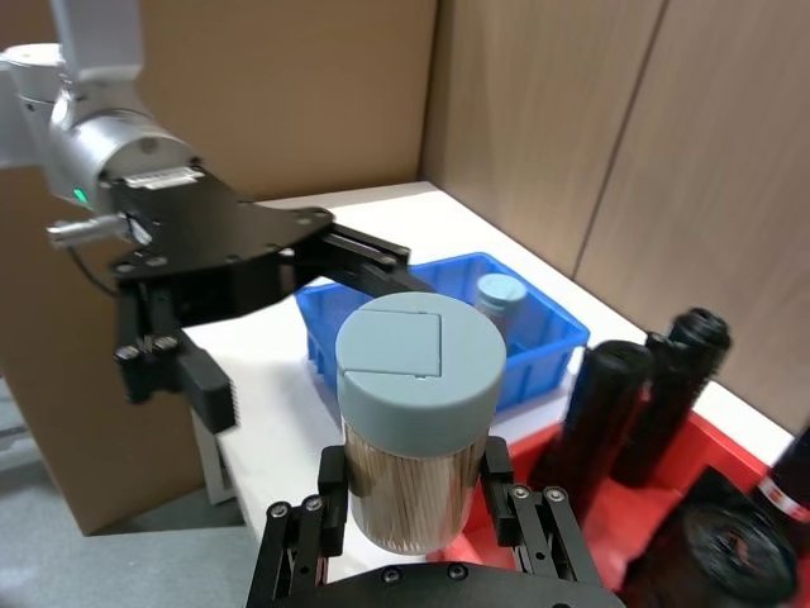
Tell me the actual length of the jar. Approximately 79 mm.
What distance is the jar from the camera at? Approximately 121 mm.
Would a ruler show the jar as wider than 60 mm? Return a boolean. False
